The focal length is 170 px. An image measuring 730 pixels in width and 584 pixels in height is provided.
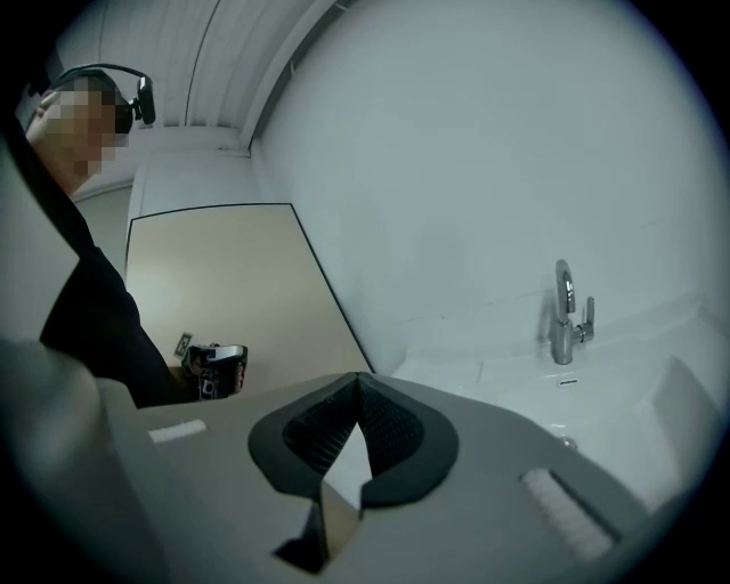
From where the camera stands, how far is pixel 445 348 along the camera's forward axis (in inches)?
21.68

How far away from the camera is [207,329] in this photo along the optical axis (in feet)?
1.657

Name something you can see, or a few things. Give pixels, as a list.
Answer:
- faucet [565, 314]

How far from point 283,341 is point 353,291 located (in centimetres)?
37.7

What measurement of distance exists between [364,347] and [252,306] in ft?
1.813

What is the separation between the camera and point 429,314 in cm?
56.7

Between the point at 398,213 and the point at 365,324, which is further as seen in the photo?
the point at 365,324

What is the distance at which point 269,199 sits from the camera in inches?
43.96

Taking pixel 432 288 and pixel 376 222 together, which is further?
pixel 376 222

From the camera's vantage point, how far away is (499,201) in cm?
34.5

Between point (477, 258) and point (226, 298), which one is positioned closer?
point (477, 258)

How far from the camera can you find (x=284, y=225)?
897 mm

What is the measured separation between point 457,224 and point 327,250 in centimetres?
61.1

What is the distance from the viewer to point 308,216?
2.958 ft

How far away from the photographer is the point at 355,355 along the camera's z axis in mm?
814

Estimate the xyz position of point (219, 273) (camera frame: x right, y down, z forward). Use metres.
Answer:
(-0.597, -0.068, 0.606)

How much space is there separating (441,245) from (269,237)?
799mm

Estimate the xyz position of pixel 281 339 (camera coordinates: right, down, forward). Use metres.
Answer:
(-0.328, 0.206, 0.656)
